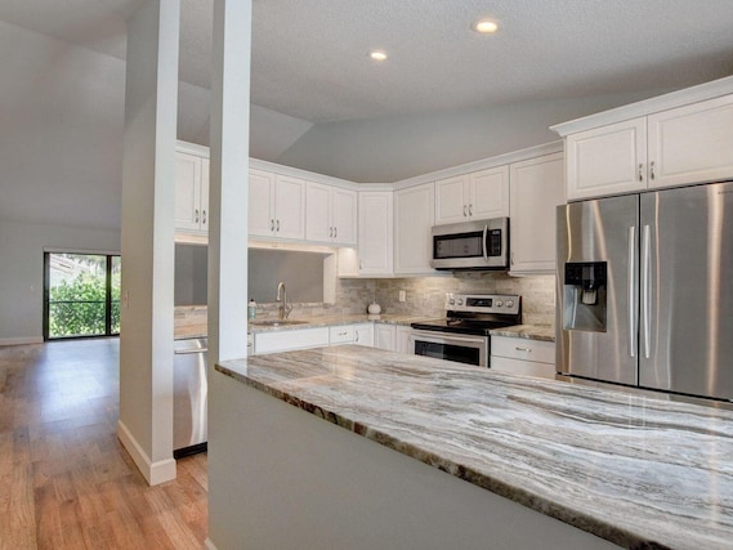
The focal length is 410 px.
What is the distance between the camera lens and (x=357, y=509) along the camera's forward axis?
3.37 feet

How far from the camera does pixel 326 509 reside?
3.68 ft

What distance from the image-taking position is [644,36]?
2207 mm

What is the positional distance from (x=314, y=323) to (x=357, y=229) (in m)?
1.17

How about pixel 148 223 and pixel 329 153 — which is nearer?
pixel 148 223

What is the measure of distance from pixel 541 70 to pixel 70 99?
14.7 feet

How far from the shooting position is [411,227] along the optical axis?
159 inches

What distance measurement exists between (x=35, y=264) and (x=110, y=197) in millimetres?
2637

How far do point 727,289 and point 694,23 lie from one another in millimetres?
1284

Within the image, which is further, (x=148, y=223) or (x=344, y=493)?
(x=148, y=223)

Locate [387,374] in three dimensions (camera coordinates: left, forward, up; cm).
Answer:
(-7, 142, -34)

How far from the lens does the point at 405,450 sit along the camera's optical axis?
0.85m

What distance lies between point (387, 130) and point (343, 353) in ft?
9.29

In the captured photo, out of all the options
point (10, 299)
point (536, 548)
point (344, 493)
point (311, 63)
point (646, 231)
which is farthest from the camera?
point (10, 299)

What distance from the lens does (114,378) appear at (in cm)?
497

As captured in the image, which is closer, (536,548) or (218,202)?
(536,548)

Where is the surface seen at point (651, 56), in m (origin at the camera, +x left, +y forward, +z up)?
(-1.58, 2.38, 1.22)

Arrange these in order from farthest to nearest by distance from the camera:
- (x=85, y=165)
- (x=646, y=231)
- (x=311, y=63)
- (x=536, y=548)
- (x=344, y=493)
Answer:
1. (x=85, y=165)
2. (x=311, y=63)
3. (x=646, y=231)
4. (x=344, y=493)
5. (x=536, y=548)

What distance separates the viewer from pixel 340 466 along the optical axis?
42.6 inches

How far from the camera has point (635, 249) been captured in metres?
2.28

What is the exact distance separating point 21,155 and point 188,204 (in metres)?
3.92

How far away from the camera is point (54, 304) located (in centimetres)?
812

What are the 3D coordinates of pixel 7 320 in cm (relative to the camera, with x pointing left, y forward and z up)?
(677, 750, -85)
